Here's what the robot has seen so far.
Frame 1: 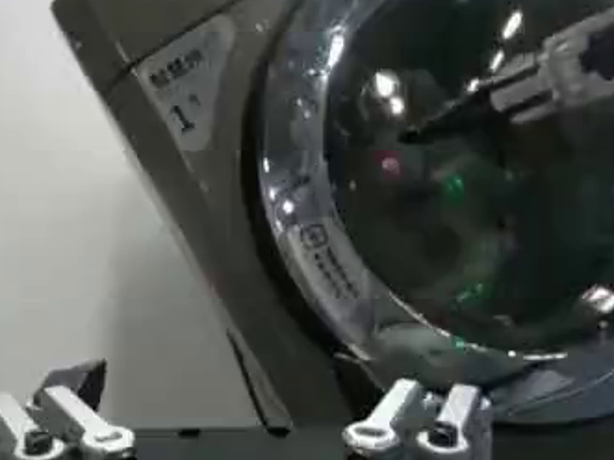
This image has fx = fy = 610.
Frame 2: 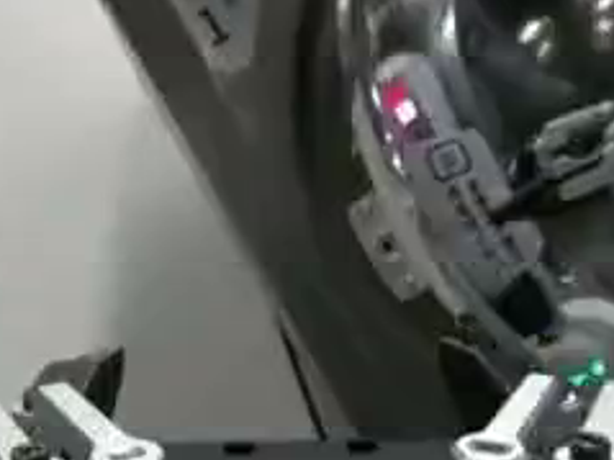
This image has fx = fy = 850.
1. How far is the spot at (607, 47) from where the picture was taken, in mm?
Approx. 646 millimeters.
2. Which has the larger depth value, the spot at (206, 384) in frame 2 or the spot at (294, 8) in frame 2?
The spot at (206, 384) in frame 2.
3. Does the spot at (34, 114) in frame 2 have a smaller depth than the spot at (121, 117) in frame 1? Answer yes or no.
No.
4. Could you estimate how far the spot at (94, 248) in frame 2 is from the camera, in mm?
Approx. 1396 millimeters.
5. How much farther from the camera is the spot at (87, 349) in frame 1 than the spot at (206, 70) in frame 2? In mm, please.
686 millimeters.
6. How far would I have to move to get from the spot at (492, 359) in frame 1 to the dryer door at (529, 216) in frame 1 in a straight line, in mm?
Approx. 173 millimeters.
